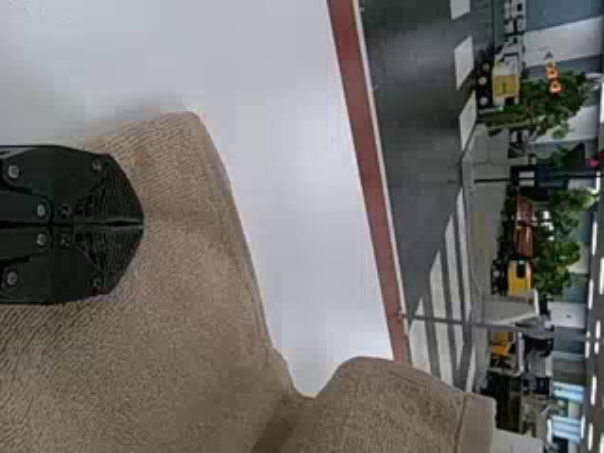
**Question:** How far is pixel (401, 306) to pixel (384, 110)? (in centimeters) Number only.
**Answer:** 159

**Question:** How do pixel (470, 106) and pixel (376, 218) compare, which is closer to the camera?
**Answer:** pixel (376, 218)

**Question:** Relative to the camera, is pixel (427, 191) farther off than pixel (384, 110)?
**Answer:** yes

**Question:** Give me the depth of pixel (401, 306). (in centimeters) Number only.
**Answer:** 345

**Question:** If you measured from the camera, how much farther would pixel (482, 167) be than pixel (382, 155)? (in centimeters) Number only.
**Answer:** 355

